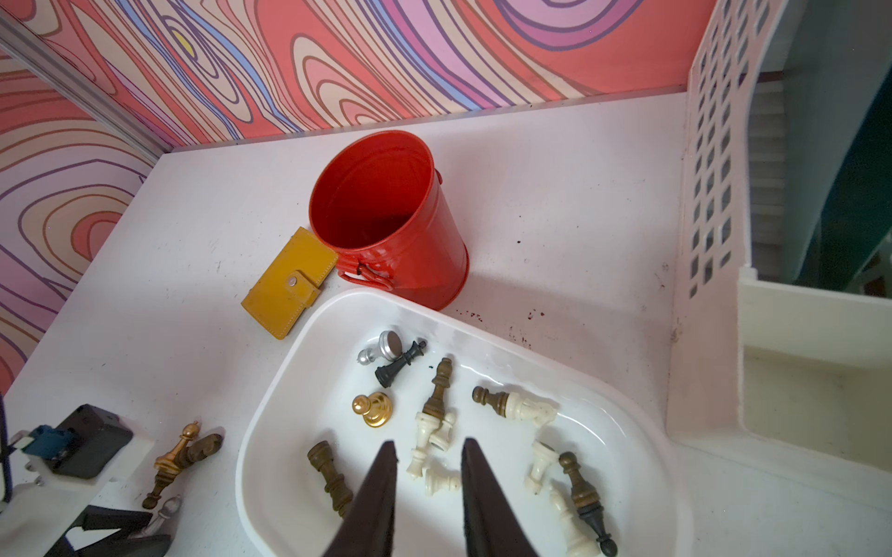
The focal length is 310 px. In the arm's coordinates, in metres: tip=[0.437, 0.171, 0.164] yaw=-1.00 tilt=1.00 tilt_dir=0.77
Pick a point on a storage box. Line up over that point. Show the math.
Storage box: pixel (298, 401)
Where the gripper would land: (494, 460)
Offset right in the image ~ -0.151 m
Offset up in the image ~ 0.037 m
Image right, in the arm's axes = (cos(yaw), sin(yaw)) = (cos(-1.00), sin(-1.00)) = (0.540, -0.841)
Image up, in the arm's axes = (-sin(yaw), cos(yaw)) = (0.841, 0.540)
Move = offset right * image right + offset up * image up = -0.151 * (0.540, -0.841) + 0.037 * (0.841, 0.540) = (-0.050, 0.147) m
New position = tip + move = (0.437, 0.171) + (-0.050, 0.147) = (0.387, 0.318) m
Length of the move = sqrt((-0.050)**2 + 0.147**2) = 0.155 m
Lined up already (within 0.02 m)? 0.155 >= 0.02, so no
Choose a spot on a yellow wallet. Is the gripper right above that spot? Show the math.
Yellow wallet: pixel (290, 283)
Where the gripper would land: (494, 460)
Offset right in the image ~ -0.204 m
Offset up in the image ~ 0.155 m
Image right, in the arm's axes = (cos(yaw), sin(yaw)) = (cos(-1.00), sin(-1.00)) = (0.540, -0.841)
Image up, in the arm's axes = (-sin(yaw), cos(yaw)) = (0.841, 0.540)
Move = offset right * image right + offset up * image up = -0.204 * (0.540, -0.841) + 0.155 * (0.841, 0.540) = (0.020, 0.255) m
New position = tip + move = (0.437, 0.171) + (0.020, 0.255) = (0.457, 0.426) m
Length of the move = sqrt(0.020**2 + 0.255**2) = 0.256 m
Lined up (within 0.02 m)? 0.256 >= 0.02, so no
